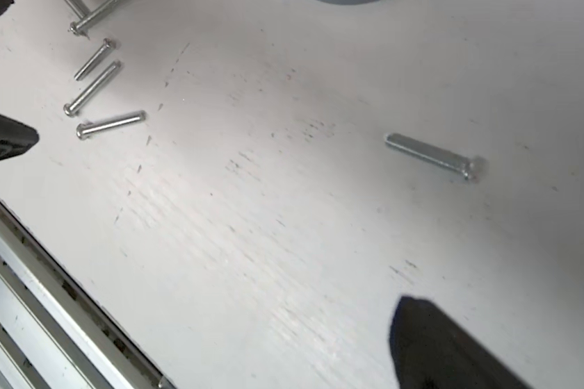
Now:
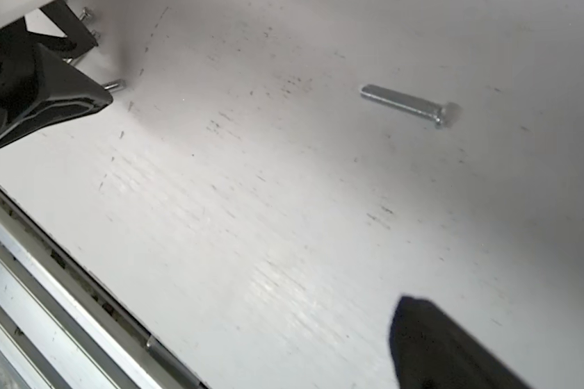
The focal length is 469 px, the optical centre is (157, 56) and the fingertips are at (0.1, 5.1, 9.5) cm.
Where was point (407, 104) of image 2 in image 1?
[433, 156]
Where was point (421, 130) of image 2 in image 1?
[448, 183]
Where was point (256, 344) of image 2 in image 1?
out of view
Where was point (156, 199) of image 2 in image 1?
[172, 237]
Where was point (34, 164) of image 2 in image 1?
[49, 193]
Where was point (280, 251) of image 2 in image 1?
[299, 300]
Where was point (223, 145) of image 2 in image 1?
[243, 186]
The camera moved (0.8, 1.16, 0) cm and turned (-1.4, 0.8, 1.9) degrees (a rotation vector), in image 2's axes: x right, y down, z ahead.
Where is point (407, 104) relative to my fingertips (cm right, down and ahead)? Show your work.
Same point in image 1: (433, 156)
Lens distortion: small, but non-square pixels can throw off triangulation
Depth ≈ 19.9 cm
Right of the camera = (x - centre x) · depth / focal length = (407 - 157) · 19.9 / 469 = 10.6 cm
Down from the camera = (y - centre y) · depth / focal length = (104 - 56) · 19.9 / 469 = 2.0 cm
From the fingertips = (right, down, depth) - fingertips = (10.6, 2.0, 19.9) - (0.1, 5.1, 9.5) = (10.5, -3.1, 10.4) cm
Would the fingertips close on that exact spot? no
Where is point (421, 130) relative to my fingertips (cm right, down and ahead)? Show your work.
Same point in image 1: (448, 183)
Lens distortion: small, but non-square pixels can throw off triangulation
Depth ≈ 19.8 cm
Right of the camera ≈ 11.1 cm
Down from the camera ≈ 2.9 cm
From the fingertips = (right, down, depth) - fingertips = (11.1, 2.9, 19.8) - (0.1, 5.1, 9.5) = (11.0, -2.2, 10.3) cm
Would the fingertips close on that exact spot? no
